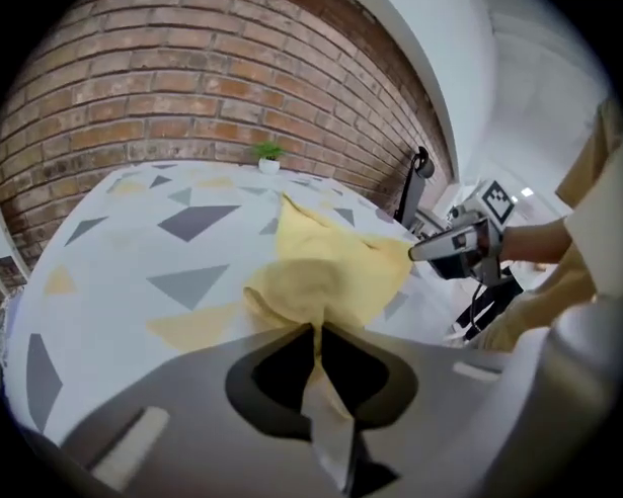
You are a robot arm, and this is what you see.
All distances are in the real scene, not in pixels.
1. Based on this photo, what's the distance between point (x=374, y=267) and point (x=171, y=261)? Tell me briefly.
Point (x=374, y=267) and point (x=171, y=261) are 10.1 inches apart.
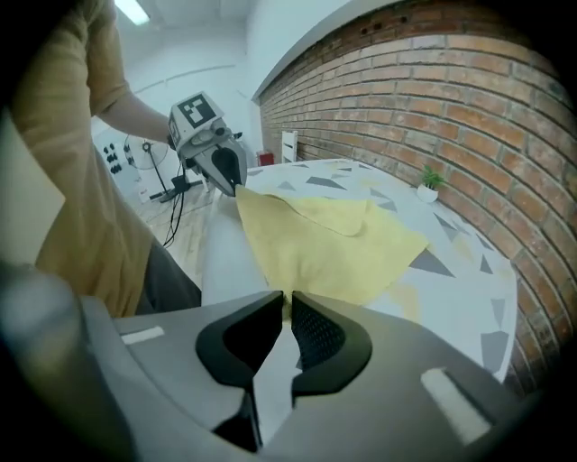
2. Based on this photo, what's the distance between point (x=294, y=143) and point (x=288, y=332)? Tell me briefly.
Point (x=294, y=143) and point (x=288, y=332) are 45.2 inches apart.
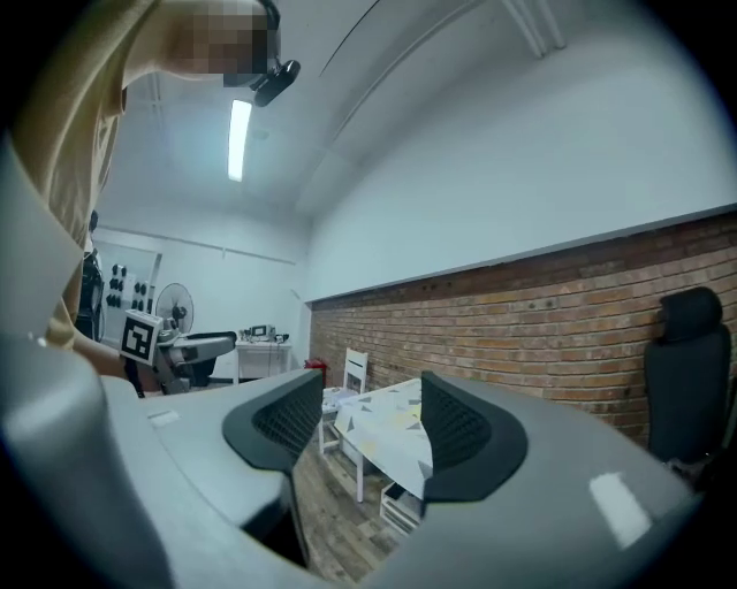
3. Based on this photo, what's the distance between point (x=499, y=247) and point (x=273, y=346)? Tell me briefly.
Point (x=499, y=247) and point (x=273, y=346) are 106.0 inches apart.
